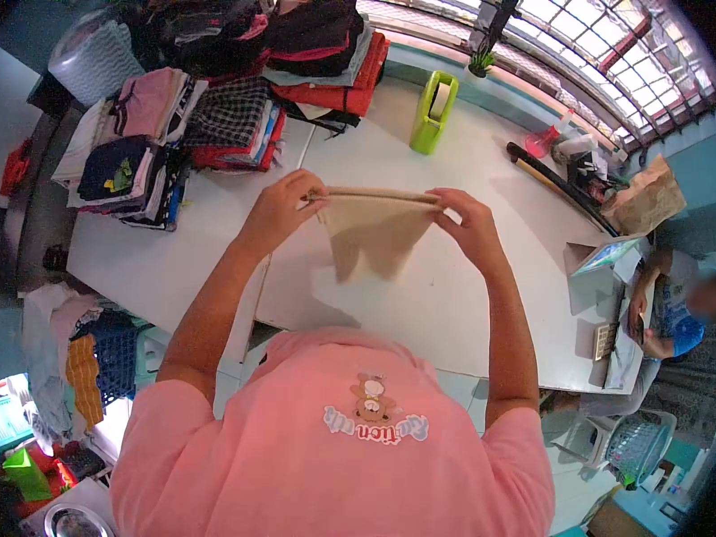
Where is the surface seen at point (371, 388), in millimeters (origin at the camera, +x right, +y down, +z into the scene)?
(16, 125, 267)

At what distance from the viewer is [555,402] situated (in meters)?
0.881

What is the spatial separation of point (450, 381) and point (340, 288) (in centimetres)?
52.2

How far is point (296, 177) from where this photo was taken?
0.305 metres

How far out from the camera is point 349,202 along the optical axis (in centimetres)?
35.9

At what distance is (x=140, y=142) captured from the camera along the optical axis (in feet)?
1.141

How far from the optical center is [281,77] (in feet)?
1.380

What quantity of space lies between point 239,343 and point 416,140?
23.57 inches

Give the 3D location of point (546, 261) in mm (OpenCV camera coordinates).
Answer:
(484, -19, 581)

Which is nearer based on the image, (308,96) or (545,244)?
(308,96)

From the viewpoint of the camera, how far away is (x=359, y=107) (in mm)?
482

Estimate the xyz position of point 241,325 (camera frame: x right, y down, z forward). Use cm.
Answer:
(-25.2, 12.4, 55.1)

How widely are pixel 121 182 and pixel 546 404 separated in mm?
1595

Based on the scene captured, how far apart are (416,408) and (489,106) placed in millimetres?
720

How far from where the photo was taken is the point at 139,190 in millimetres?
379

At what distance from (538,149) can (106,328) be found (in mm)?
1384

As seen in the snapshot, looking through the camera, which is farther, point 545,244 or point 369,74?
point 545,244

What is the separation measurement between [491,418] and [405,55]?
85.3cm

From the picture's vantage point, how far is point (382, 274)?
21.18 inches

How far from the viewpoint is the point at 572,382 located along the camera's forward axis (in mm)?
558
